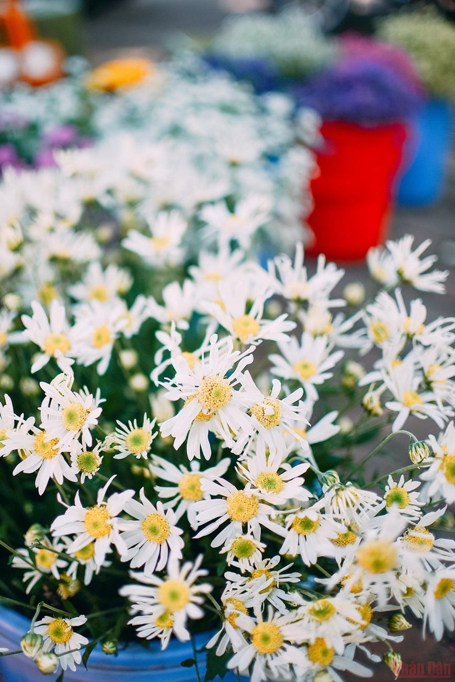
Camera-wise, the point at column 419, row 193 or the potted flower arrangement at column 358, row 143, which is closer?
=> potted flower arrangement at column 358, row 143
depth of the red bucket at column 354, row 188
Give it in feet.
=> 5.8
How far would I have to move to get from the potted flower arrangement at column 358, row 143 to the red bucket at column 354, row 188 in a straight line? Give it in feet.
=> 0.3
